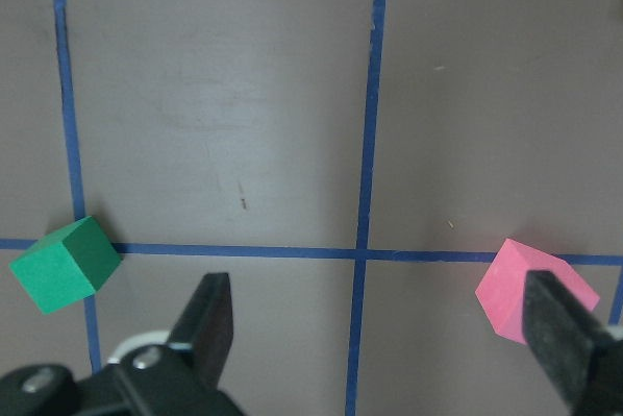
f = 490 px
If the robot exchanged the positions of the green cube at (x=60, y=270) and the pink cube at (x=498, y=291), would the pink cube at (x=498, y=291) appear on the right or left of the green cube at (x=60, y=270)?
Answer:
left
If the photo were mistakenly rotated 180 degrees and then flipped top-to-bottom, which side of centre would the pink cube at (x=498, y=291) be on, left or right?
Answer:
left
